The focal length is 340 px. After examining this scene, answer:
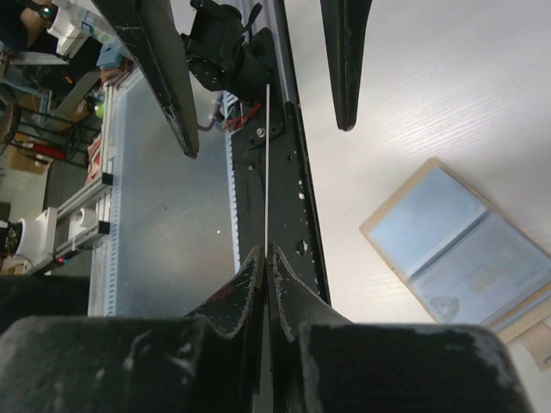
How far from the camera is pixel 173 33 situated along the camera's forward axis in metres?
0.14

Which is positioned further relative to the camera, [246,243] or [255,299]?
[246,243]

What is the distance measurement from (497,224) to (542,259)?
0.134 feet

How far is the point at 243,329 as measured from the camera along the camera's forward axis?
0.206 ft

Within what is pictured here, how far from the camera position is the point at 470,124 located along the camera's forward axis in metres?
0.31

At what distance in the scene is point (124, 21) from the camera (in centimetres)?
10.9

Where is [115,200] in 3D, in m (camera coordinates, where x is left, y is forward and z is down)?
(0.358, 0.754, -0.021)

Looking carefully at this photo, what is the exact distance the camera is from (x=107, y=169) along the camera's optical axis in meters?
0.82

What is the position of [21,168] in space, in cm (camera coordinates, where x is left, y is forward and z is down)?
(284.5, 374.2, -46.2)

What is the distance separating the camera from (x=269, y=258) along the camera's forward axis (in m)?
0.13

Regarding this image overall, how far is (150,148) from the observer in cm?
70.0

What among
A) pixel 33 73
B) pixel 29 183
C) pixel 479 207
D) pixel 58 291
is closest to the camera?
pixel 479 207

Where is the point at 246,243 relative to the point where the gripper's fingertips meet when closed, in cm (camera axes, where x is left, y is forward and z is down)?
(3.6, 31.7, 2.6)

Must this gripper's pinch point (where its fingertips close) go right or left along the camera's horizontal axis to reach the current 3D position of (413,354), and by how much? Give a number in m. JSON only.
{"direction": "right", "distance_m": 0.017}

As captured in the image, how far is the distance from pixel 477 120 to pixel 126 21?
31.2 centimetres

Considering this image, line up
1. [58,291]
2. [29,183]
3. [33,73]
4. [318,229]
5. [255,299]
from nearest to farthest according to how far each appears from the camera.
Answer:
[255,299]
[318,229]
[58,291]
[33,73]
[29,183]

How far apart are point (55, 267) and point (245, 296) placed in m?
0.97

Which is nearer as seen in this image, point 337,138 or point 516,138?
point 516,138

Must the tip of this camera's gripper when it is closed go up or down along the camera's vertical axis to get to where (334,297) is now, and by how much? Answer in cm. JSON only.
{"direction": "down", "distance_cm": 7.6}

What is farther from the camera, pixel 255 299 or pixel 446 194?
pixel 446 194

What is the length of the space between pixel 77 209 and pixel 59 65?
2581 millimetres

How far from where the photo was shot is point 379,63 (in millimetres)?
392

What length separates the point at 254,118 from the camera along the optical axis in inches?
19.71

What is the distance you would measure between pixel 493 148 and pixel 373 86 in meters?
0.15

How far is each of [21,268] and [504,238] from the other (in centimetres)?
111.1

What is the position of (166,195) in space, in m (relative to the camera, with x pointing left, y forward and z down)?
(0.201, 0.622, -0.025)

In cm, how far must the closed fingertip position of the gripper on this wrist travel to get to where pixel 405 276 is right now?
22.1
